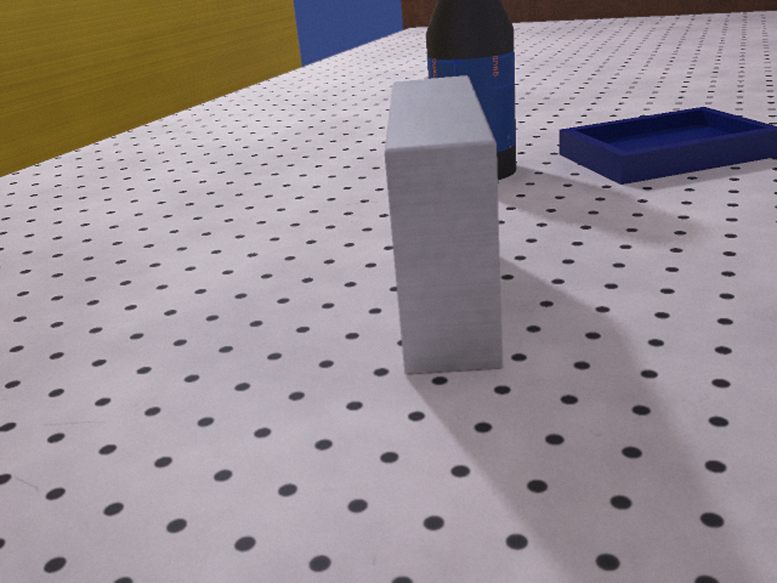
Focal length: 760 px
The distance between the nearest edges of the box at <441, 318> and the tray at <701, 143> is 9.9 cm.
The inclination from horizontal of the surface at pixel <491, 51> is 89 degrees.
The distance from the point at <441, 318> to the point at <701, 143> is 22.5 cm.
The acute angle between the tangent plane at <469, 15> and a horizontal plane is 66 degrees.
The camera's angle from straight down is 65 degrees.
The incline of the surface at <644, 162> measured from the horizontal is 90 degrees.
